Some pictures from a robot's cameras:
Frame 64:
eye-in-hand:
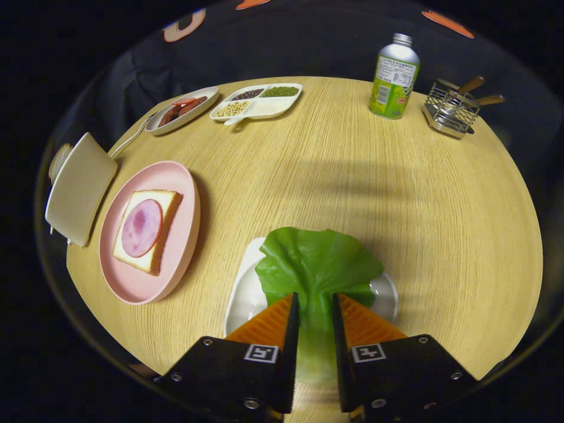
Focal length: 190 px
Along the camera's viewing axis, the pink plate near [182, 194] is 8.7in out.
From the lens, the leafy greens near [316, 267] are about 5.5in away.
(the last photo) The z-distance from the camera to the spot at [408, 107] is 10.0in.
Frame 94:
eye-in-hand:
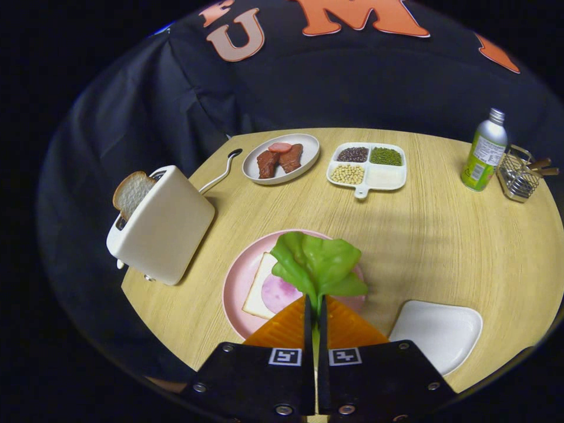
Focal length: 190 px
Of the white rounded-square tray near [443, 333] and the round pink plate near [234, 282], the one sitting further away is the round pink plate.
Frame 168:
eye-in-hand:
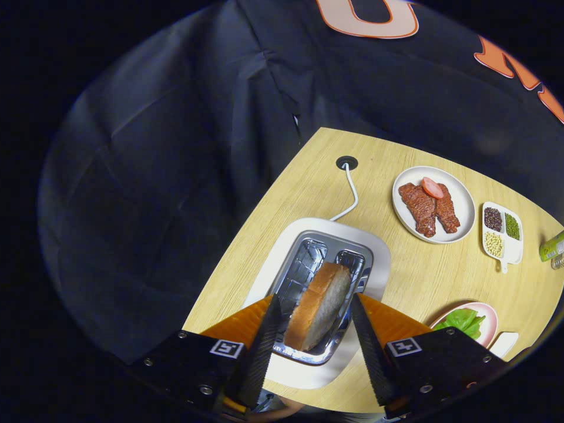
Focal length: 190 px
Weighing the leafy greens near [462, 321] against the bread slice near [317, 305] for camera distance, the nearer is the bread slice.
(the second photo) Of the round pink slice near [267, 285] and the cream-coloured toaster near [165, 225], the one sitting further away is the cream-coloured toaster.
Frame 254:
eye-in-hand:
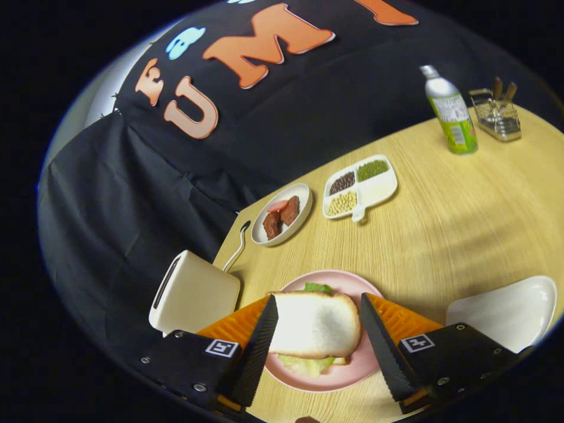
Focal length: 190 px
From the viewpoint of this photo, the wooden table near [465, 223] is 6.1in away.
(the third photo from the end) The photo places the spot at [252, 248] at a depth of 11.7in.
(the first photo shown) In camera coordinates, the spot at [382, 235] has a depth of 6.4in.
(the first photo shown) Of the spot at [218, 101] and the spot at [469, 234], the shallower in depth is the spot at [469, 234].
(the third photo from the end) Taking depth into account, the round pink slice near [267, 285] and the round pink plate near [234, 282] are 2.4in apart.
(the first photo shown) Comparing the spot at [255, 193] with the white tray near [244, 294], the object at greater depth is the spot at [255, 193].
